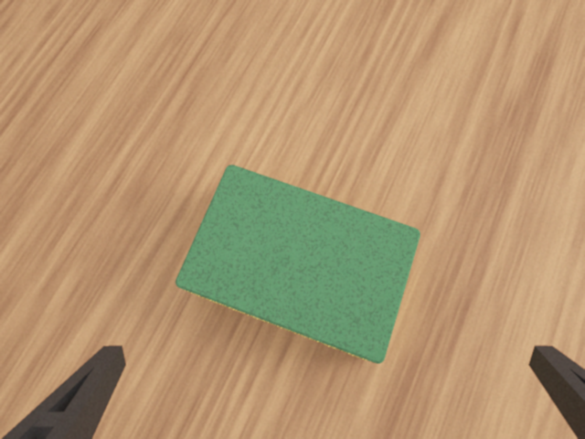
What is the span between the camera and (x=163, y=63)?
22.1 centimetres

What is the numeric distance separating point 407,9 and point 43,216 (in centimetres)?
22.5

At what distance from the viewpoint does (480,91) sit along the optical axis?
21.6cm

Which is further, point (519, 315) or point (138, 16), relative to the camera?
point (138, 16)

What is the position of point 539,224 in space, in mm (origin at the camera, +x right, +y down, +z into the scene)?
(120, 2, 196)

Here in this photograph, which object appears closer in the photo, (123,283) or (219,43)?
(123,283)

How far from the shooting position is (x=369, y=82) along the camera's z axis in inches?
8.57

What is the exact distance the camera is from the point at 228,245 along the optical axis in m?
0.164

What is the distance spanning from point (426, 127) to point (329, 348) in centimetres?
12.2

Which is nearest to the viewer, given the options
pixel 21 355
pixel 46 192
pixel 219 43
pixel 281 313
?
pixel 281 313

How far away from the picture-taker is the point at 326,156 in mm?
206

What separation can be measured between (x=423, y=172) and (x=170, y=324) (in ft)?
0.467

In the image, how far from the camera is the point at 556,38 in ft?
0.741

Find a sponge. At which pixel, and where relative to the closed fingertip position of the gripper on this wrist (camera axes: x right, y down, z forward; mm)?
[302, 262], offset (-6, -18, 56)

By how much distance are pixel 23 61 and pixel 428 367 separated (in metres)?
0.261

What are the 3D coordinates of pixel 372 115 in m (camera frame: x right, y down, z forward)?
(0.042, -0.055, 0.212)

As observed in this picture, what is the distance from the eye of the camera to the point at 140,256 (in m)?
0.191

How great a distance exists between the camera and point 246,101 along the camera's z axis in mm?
215
